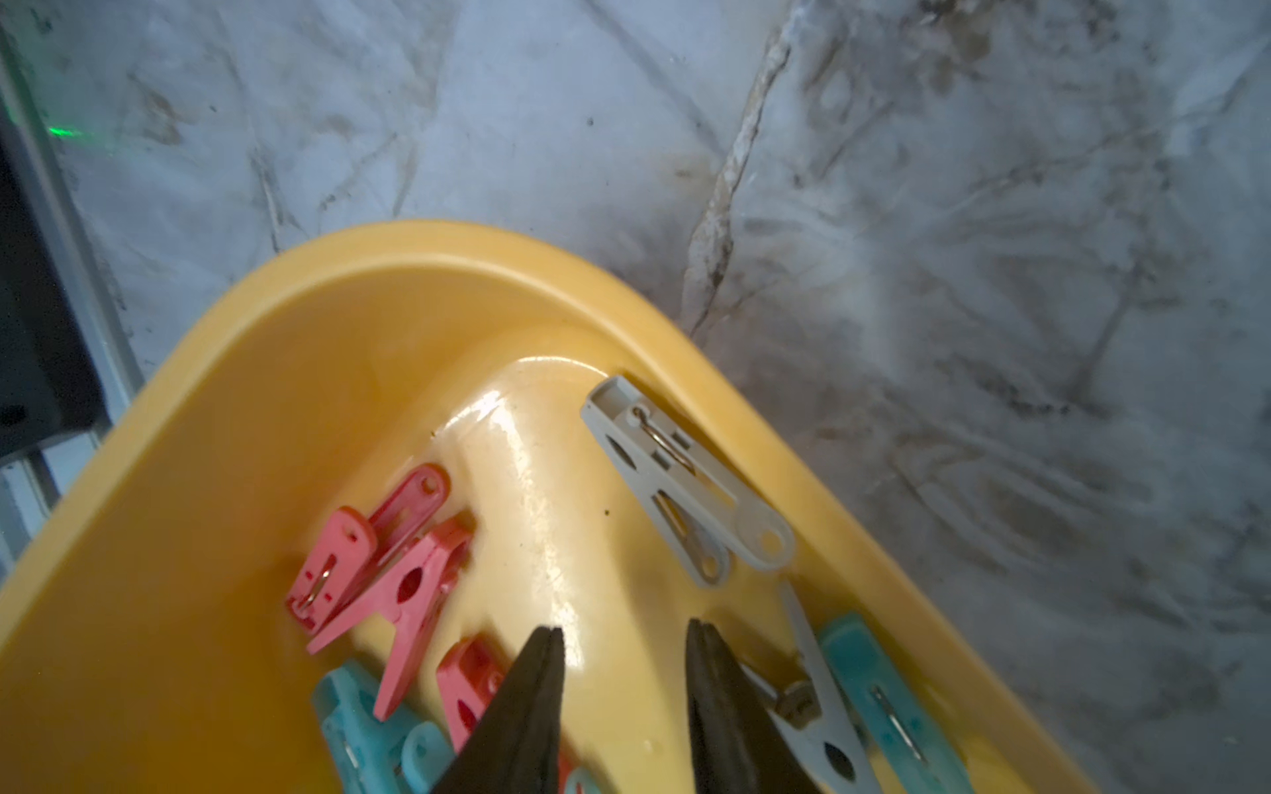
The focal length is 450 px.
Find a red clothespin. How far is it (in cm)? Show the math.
Position in the image: (355, 544)
Endpoints: (290, 610), (431, 464)
Apparent size = sqrt((431 - 290)^2 + (610 - 464)^2) = 203 px
Real size: about 5.4 cm
Distance = focal length * real size / apparent size = 450 * 5.4 / 203 = 12.0 cm
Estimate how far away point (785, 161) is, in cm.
11.1
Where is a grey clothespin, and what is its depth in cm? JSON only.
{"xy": [682, 486], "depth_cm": 10.3}
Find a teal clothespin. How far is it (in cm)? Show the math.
Position in the image: (920, 753)
Endpoints: (868, 729), (916, 699)
Apparent size = sqrt((916 - 868)^2 + (729 - 699)^2) = 57 px
Real size: about 1.3 cm
Distance = focal length * real size / apparent size = 450 * 1.3 / 57 = 10.3 cm
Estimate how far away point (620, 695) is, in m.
0.129
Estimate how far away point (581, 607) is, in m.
0.127
